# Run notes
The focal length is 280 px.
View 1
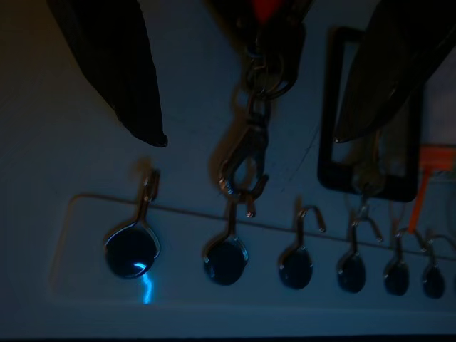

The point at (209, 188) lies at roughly 146 mm from the camera.
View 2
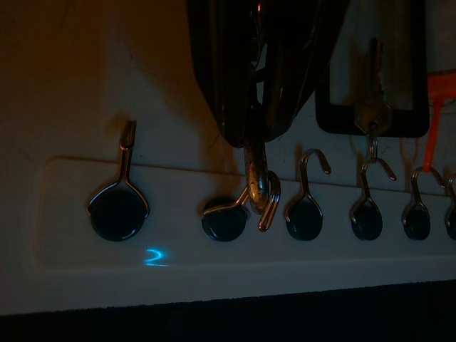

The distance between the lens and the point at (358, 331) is 174 mm.
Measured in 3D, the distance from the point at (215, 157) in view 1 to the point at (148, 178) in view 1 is 36 mm.
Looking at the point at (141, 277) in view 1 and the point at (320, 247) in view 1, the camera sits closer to the point at (141, 277) in view 1.
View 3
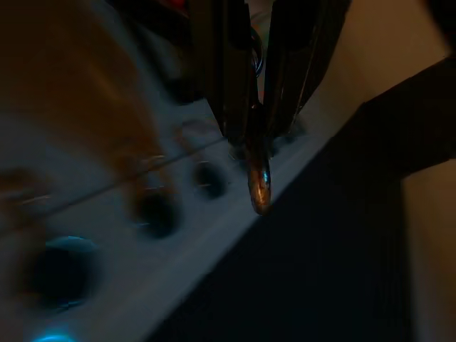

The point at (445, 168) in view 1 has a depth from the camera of 185 mm.
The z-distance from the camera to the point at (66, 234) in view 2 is 116 mm.
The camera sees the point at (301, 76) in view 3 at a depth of 77 mm.
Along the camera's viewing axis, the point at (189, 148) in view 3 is 182 mm out.
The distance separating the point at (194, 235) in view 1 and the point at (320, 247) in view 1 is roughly 80 mm.
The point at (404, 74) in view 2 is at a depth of 181 mm.
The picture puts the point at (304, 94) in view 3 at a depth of 83 mm.
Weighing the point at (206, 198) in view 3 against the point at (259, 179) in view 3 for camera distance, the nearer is the point at (259, 179) in view 3.
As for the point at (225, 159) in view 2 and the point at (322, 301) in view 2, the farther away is the point at (322, 301) in view 2.
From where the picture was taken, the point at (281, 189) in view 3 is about 250 mm away.
